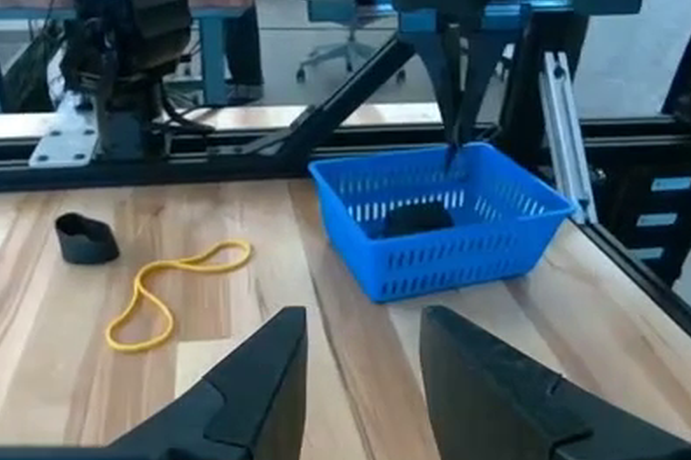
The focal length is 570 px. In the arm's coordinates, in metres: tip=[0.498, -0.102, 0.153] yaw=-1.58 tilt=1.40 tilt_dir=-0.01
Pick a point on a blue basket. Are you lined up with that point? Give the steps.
Blue basket: at (403, 264)
Where the gripper would land, going straight down: below the picture
Error right in the picture ≈ 0.043 m
Error up in the picture ≈ 0.211 m
Picture right, in the arm's axes = (cos(yaw), sin(yaw)) = (cos(-1.58), sin(-1.58)) = (-0.009, -1.000)
Picture up, in the arm's axes = (-sin(yaw), cos(yaw)) = (1.000, -0.009)
Move = error right × picture right + error up × picture up = 0.043 × (-0.009, -1.000) + 0.211 × (1.000, -0.009) = (0.211, -0.045) m
New position = tip + move = (0.498, -0.102) + (0.211, -0.045) = (0.709, -0.147) m
Length of the move = √(0.211² + (-0.045)²) = 0.216 m
Lined up (within 0.02 m)? 0.216 ≥ 0.02, so no
